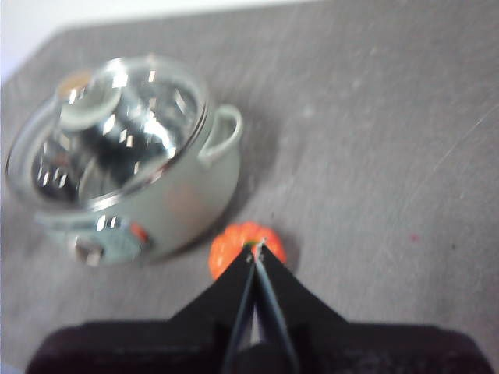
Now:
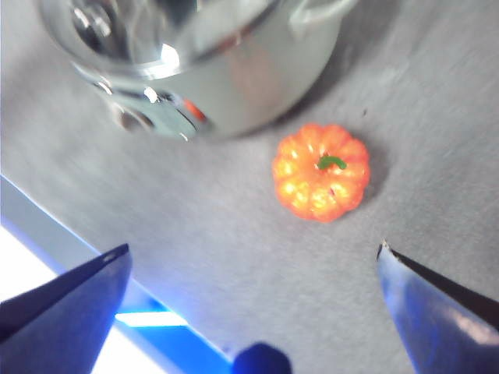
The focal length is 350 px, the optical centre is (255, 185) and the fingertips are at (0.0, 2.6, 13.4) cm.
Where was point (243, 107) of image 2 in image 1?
[177, 222]
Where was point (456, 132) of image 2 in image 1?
[337, 214]
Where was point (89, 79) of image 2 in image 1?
[46, 224]
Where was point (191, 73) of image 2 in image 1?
[132, 199]
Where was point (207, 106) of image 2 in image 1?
[147, 225]
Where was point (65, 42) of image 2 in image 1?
[28, 195]
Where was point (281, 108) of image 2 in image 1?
[208, 221]
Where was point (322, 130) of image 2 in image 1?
[240, 227]
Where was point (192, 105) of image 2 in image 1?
[135, 226]
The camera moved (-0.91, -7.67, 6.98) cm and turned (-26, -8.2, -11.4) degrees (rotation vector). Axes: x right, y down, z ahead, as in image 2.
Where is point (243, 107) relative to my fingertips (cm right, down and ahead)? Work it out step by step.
Same point in image 1: (177, 222)
Lens distortion: small
With the camera's turn undone = (177, 222) rotated by (26, 8.2, 11.4) degrees = (236, 47)
Disparity in y = 47 − 107 = -60 px
Pixels from centre = 47 − 185 = -138 px
Depth = (focal length × move down − pixels from centre × move ahead) / disparity = (350 × (-7.67) − (-138) × 6.98) / (-60) = (-2684.5 − (-963.24)) / (-60) = -1721.26 / (-60) = 28.7 cm
Right of the camera = (x − centre x) × depth / focal length = (243 − 255) × 28.7 / 350 = -1.0 cm
Down from the camera = (y − centre y) × depth / focal length = (107 − 185) × 28.7 / 350 = -6.4 cm
From the fingertips = (right, down, depth) − fingertips = (-1.0, -6.4, 28.7) − (0.0, 2.6, 13.4) = (-1.0, -9.0, 15.3) cm
Would closing now pinch that exact spot? no
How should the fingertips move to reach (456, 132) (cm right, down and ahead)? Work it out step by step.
Same point in image 1: (337, 214)
Lens distortion: small
With the camera's turn undone = (337, 214) rotated by (26, 8.2, 11.4) degrees = (408, 71)
Disparity in y = 71 − 132 = -61 px
Pixels from centre = 71 − 185 = -114 px
Depth = (focal length × move down − pixels from centre × move ahead) / disparity = (350 × (-7.67) − (-114) × 6.98) / (-61) = (-2684.5 − (-795.72)) / (-61) = -1888.78 / (-61) = 31.0 cm
Right of the camera ≈ 17.6 cm
Down from the camera ≈ -4.6 cm
From the fingertips = (right, down, depth) − fingertips = (17.6, -4.6, 31.0) − (0.0, 2.6, 13.4) = (17.6, -7.2, 17.6) cm
Would closing now pinch that exact spot? no
